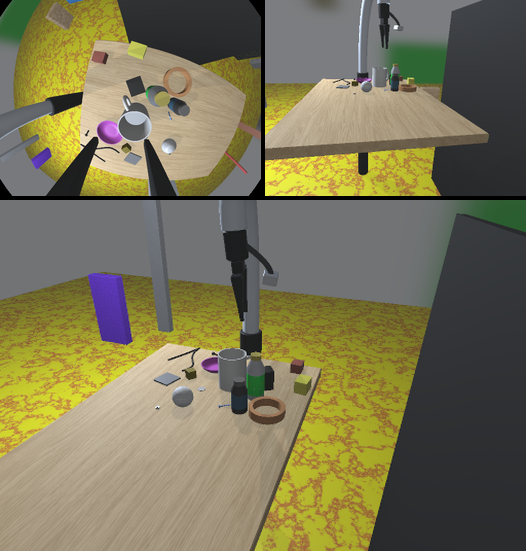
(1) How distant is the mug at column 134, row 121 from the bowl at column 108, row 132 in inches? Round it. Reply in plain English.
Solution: Approximately 4in.
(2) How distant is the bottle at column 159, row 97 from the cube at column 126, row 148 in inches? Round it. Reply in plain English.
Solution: Approximately 10in.
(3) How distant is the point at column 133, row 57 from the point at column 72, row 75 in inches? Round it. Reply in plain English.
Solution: Approximately 53in.
